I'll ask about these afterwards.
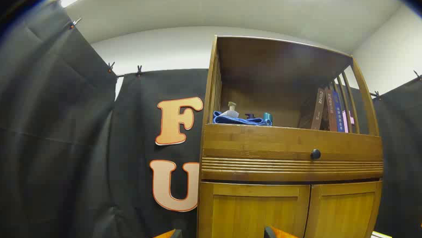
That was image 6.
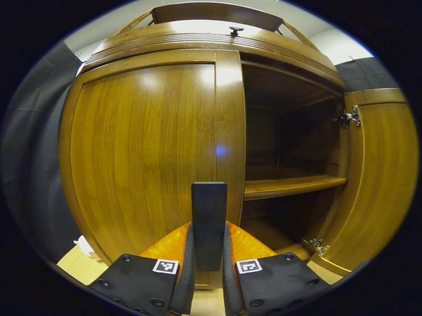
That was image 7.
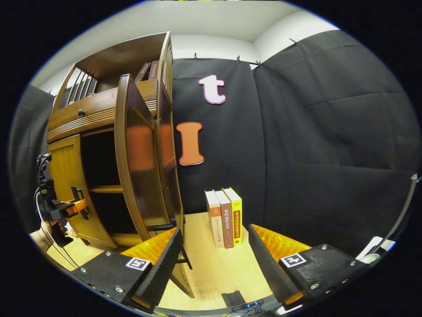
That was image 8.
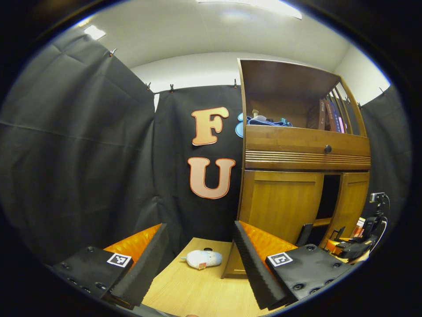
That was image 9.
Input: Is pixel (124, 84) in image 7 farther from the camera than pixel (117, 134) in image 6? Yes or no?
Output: no
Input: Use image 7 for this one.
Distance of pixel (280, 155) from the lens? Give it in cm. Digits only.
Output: 49.1
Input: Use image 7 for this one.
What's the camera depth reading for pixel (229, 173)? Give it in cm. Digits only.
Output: 15.8
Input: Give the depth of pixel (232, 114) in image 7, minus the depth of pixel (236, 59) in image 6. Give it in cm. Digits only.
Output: -58.0
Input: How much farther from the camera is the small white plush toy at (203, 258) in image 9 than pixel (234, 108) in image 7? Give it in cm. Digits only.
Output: 37.7
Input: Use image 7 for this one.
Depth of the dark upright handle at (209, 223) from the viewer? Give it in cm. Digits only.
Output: 11.4
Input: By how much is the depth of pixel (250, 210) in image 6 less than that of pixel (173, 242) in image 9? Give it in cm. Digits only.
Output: 59.1
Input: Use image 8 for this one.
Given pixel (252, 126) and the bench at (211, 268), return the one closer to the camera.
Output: bench at (211, 268)
